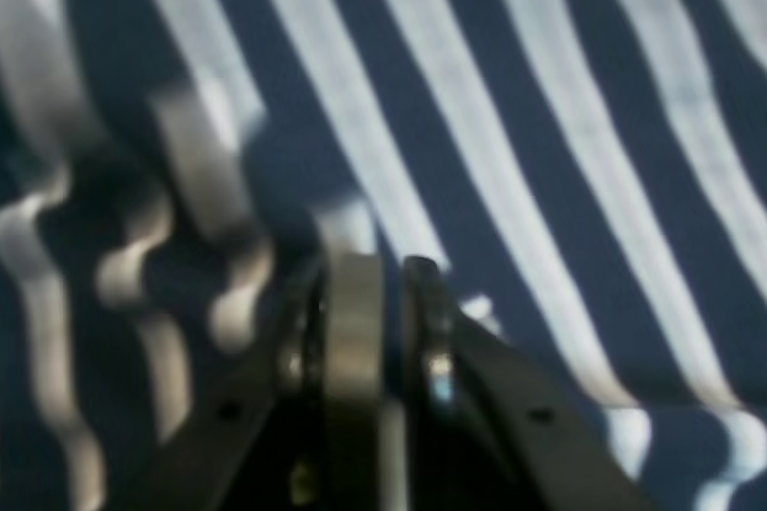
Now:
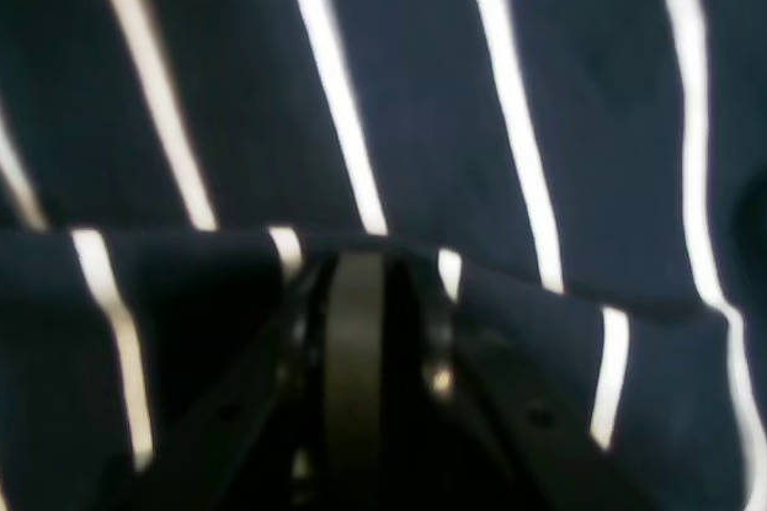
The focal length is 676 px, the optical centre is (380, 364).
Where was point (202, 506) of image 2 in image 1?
on the gripper
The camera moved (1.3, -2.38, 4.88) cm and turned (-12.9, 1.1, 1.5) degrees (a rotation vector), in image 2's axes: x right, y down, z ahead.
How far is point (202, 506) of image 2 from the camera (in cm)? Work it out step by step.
Same point in image 1: it moves with the camera, so can't triangulate
Depth ≈ 6.8 cm
